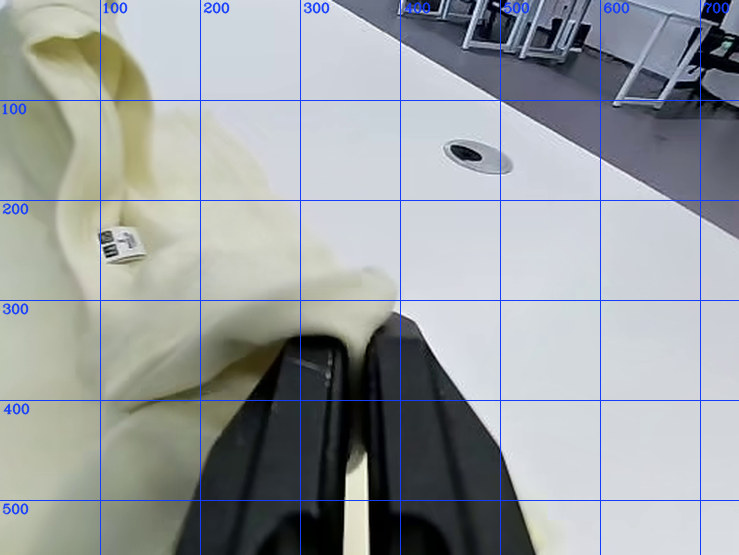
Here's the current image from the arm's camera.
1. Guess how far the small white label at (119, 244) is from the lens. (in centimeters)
The camera is 16.1 cm from the small white label at (119, 244).
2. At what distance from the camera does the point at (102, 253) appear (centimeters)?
Close to 15.8 cm.
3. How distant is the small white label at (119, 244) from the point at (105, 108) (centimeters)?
~6.4 cm
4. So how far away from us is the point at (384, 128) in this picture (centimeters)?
I'd estimate 37.7 cm.
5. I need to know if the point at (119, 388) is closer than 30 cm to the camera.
Yes
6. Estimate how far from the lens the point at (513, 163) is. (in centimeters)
About 37.4 cm.
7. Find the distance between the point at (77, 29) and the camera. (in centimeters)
It's about 17.2 cm away.
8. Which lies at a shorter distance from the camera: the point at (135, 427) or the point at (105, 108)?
Pretty sure it's the point at (135, 427).
